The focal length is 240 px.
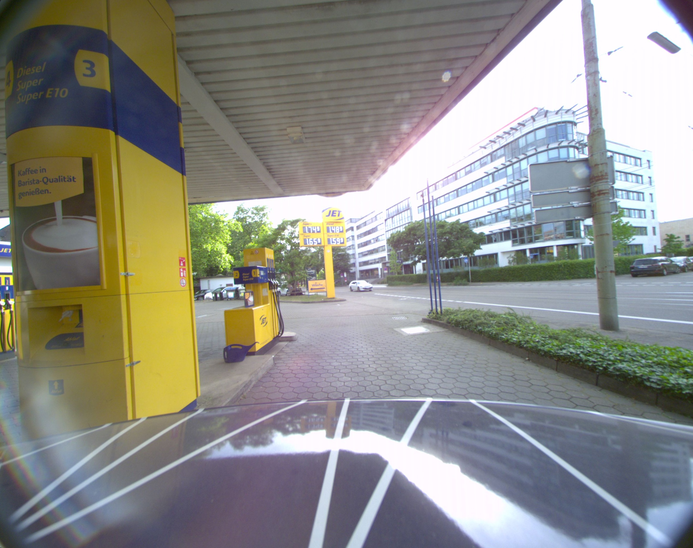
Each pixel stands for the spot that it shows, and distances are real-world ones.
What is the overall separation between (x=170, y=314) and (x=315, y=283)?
21.0 metres

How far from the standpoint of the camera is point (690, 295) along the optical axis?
11.4 meters

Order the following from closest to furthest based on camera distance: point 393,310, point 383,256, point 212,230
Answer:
point 393,310, point 212,230, point 383,256

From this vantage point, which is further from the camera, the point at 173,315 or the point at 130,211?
the point at 173,315

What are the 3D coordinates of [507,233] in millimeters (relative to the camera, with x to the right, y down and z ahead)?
(23893, -6413, 36425)

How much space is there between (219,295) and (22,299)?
92.5 ft

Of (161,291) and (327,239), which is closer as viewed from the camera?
(161,291)

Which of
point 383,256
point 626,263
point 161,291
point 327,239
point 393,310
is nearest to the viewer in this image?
point 161,291

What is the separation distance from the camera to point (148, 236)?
2.29 metres

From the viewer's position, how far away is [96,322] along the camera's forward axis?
5.92ft

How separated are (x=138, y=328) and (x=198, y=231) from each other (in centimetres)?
3765

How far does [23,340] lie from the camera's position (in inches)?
73.3

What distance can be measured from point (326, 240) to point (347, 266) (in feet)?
153

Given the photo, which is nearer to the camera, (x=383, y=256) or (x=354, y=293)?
(x=354, y=293)

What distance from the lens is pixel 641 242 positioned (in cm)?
4300

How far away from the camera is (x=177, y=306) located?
2.59 m

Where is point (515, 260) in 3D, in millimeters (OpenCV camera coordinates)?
(21968, -2099, 31982)

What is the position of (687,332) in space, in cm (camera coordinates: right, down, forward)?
(867, 142, 621)

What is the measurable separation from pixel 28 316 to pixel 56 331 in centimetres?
19

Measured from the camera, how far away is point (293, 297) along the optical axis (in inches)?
984

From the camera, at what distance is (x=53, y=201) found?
176 centimetres

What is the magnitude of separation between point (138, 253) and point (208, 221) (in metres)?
41.5

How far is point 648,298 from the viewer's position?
1123 centimetres
